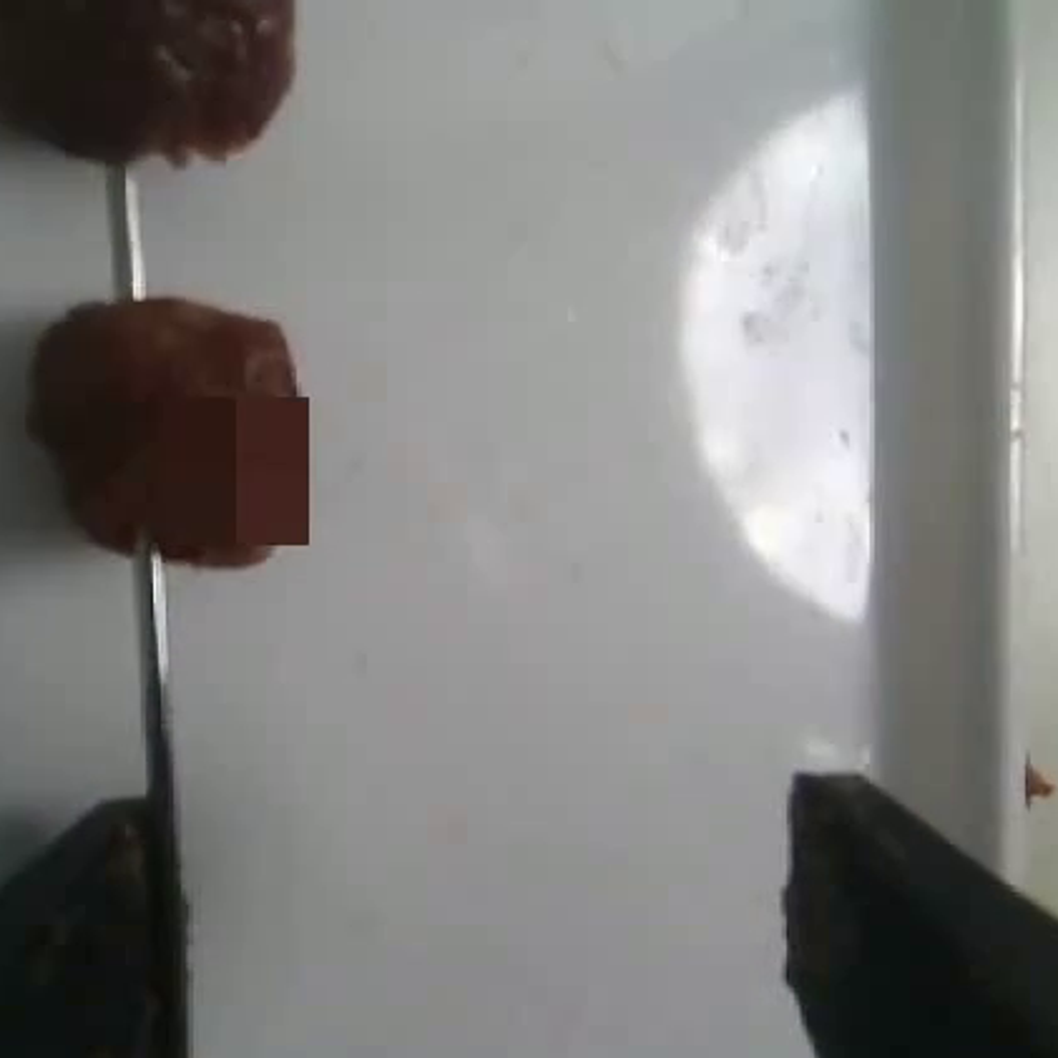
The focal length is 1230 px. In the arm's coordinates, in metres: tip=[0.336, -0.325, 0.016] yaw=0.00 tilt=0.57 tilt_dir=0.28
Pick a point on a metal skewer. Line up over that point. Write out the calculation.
Metal skewer: at (124, 187)
Going straight down, the gripper lands at: (367, 792)
Gap right in the image ≈ -0.022 m
Gap up in the image ≈ 0.065 m
Image right, in the arm's axes = (cos(yaw), sin(yaw)) = (cos(0.00), sin(0.00)) = (1.000, 0.000)
Image up, in the arm's axes = (-sin(yaw), cos(yaw)) = (0.000, 1.000)
Move = gap right * image right + gap up * image up = -0.022 * (1.000, 0.000) + 0.065 * (0.000, 1.000) = (-0.022, 0.065) m
Target = tip + move = (0.336, -0.325) + (-0.022, 0.065) = (0.314, -0.260) m
Length of the move = sqrt((-0.022)^2 + 0.065^2) = 0.069 m
Lined up before the move (within 0.02 m)? 0.069 >= 0.02, so no
